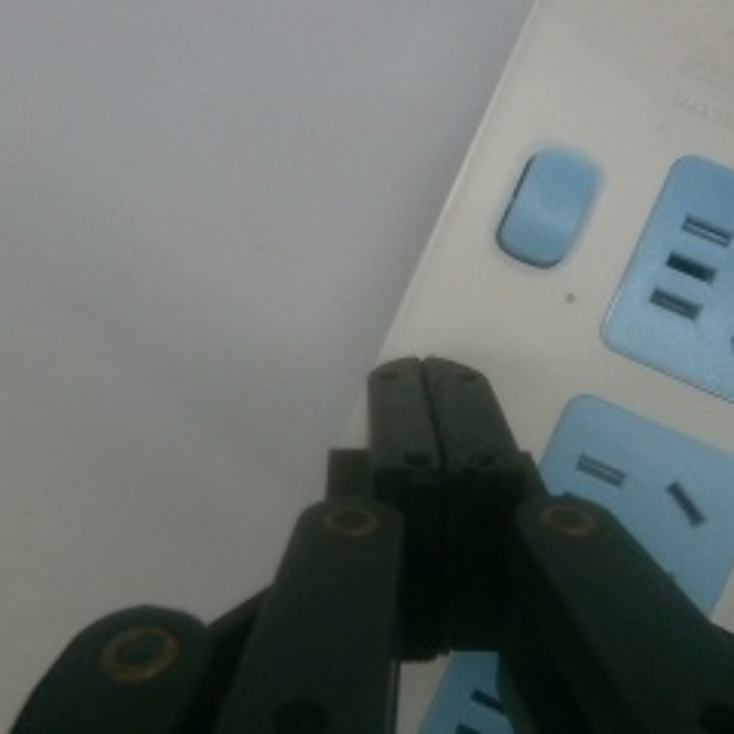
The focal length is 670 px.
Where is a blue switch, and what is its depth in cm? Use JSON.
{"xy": [555, 191], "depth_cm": 10.9}
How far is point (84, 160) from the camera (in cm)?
14.7
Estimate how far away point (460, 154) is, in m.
0.141
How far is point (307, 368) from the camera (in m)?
0.143
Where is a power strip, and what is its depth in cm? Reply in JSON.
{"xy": [714, 145], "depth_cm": 10.7}
